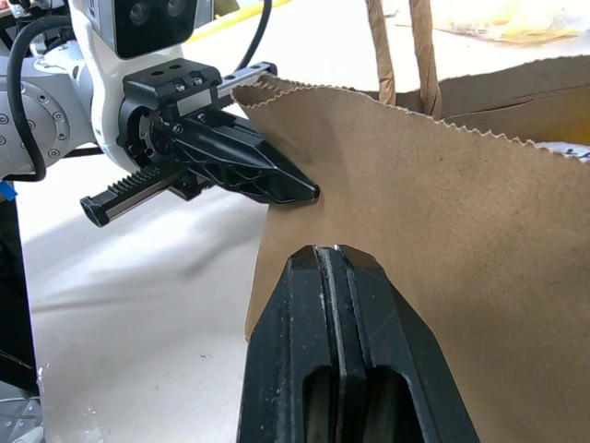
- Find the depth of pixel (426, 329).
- That's 0.065 metres.
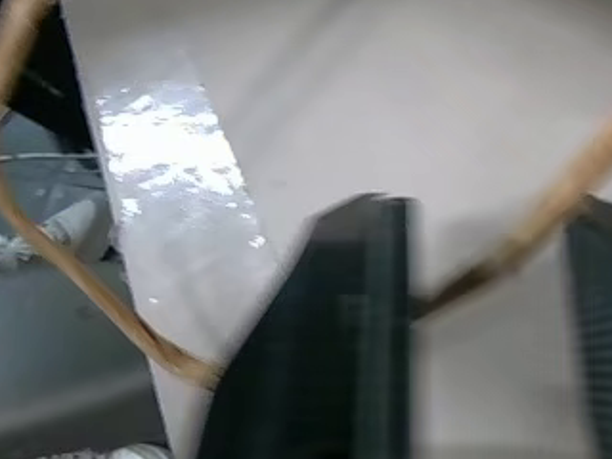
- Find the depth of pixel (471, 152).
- That's 0.128 metres.
